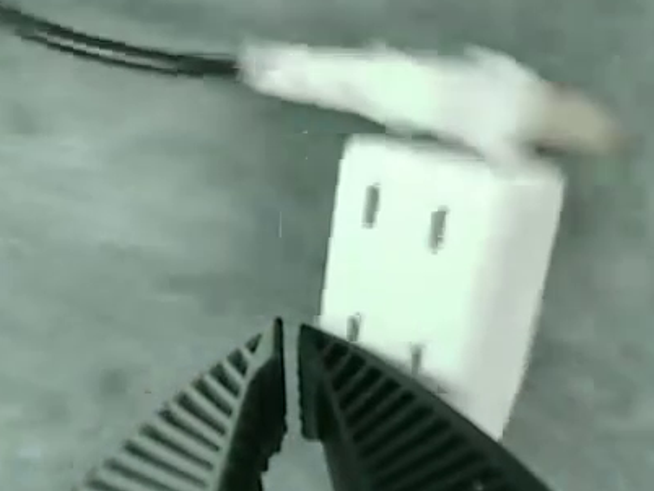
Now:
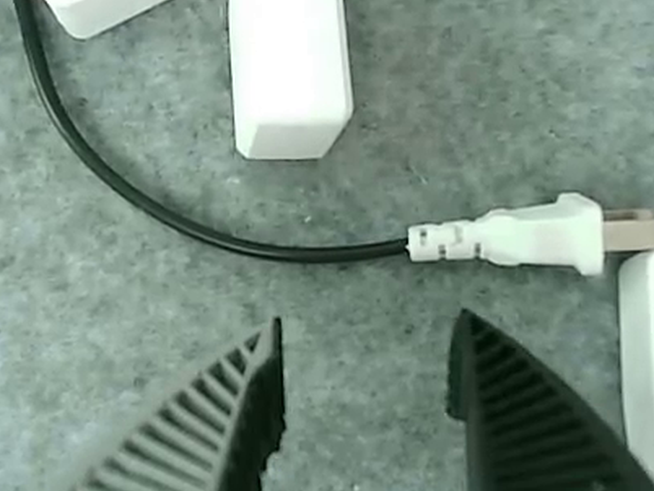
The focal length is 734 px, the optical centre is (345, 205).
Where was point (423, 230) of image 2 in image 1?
[292, 57]
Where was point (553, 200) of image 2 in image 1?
[478, 42]
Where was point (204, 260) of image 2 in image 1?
[3, 43]
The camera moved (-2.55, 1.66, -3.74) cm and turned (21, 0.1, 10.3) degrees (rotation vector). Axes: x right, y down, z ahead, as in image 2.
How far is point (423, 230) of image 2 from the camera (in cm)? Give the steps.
Same point in image 1: (292, 57)
Lens distortion: small
Corrected for the turn = (292, 57) rotated by (-21, -0.1, -10.3) degrees = (290, 340)
Parallax in x = 290 − 423 = -133 px
Pixels from centre = 290 − 345 = -55 px
Depth = (focal length × move right − pixels from centre × move ahead) ÷ parallax = (734 × (-2.55) − (-55) × (-3.74)) ÷ (-133) = (-1871.7 − 205.7) ÷ (-133) = -2077.4 ÷ (-133) = 15.6 cm
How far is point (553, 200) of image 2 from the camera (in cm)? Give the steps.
Same point in image 1: (478, 42)
Lens distortion: small
Corrected for the turn = (478, 42) rotated by (-21, -0.1, -10.3) degrees = (468, 292)
Parallax in y = 292 − 200 = 92 px
Pixels from centre = 292 − 205 = 87 px
Depth = (focal length × move down − pixels from centre × move ahead) ÷ parallax = (734 × 1.66 − 87 × (-3.74)) ÷ 92 = (1218.44 − (-325.38)) ÷ 92 = 1543.82 ÷ 92 = 16.8 cm
